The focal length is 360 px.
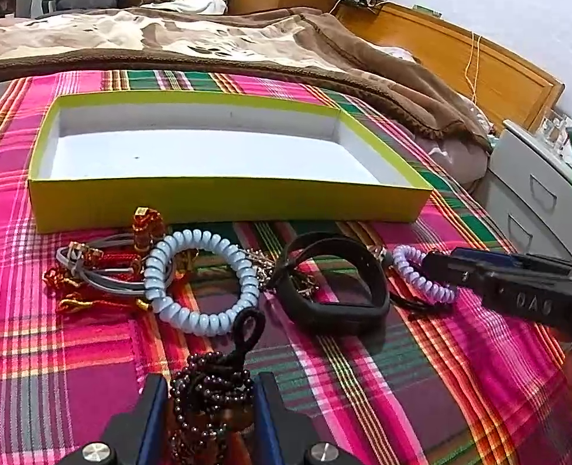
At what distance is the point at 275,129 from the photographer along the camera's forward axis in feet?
1.15

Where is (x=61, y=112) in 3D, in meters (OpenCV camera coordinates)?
(-0.177, -0.108, 0.246)

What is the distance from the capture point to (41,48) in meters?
0.68

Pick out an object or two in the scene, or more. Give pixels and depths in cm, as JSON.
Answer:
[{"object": "yellow box", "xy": [231, 198], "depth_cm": 20.1}]

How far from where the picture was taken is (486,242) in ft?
1.06

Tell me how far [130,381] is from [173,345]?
24mm

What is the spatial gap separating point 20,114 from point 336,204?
0.31m

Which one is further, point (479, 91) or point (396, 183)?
point (479, 91)

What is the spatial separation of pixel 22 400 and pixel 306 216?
0.19 meters

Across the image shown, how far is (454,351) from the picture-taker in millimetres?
188

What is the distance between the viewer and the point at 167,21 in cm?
141.0

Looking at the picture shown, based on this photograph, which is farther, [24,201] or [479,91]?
[479,91]

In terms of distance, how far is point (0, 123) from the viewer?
250mm

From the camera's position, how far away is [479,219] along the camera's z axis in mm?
359

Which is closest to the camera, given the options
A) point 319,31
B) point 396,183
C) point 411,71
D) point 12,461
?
point 12,461

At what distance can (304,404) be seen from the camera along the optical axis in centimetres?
13.6

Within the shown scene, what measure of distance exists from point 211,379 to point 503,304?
0.15 meters

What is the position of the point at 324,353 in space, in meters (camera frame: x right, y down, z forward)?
(0.019, 0.055, 0.161)
